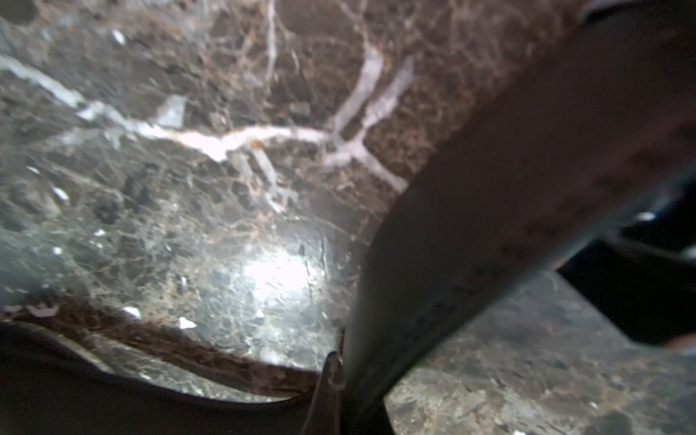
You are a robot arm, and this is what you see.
The camera is separated from the spot at pixel (459, 102) by 6.6 centimeters.
The camera is separated from the spot at pixel (595, 361) by 8.5 centimeters.
The camera is separated from the spot at pixel (474, 116) by 6.7 centimeters.
The camera is separated from the spot at pixel (276, 200) by 8.4 centimeters.
The camera is separated from the spot at pixel (58, 284) by 11.6 centimeters.
The camera is separated from the spot at pixel (380, 87) by 6.8 centimeters.
